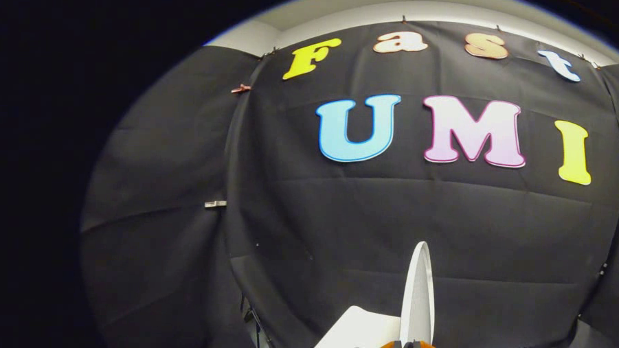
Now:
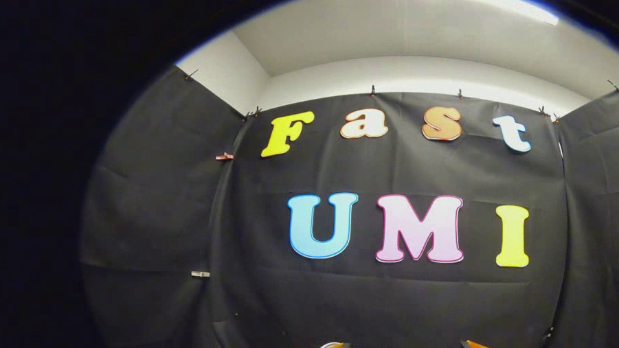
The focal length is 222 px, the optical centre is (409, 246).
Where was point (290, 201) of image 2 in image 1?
[320, 109]
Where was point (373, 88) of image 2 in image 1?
[404, 18]
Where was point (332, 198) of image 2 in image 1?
[369, 101]
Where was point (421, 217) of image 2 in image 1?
[476, 118]
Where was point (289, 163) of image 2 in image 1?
[316, 80]
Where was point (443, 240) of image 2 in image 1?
[502, 143]
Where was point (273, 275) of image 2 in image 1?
[301, 190]
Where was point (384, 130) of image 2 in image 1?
[423, 46]
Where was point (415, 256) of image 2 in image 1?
[472, 157]
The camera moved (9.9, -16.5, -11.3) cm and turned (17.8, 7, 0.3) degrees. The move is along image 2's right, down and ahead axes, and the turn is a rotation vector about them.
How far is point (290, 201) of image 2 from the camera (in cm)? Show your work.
Match in image 1: (320, 109)
Lens distortion: too large to triangulate
Depth ≈ 88.4 cm
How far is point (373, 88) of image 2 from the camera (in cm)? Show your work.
Match in image 1: (404, 18)
Lens distortion: too large to triangulate
Depth ≈ 94.8 cm
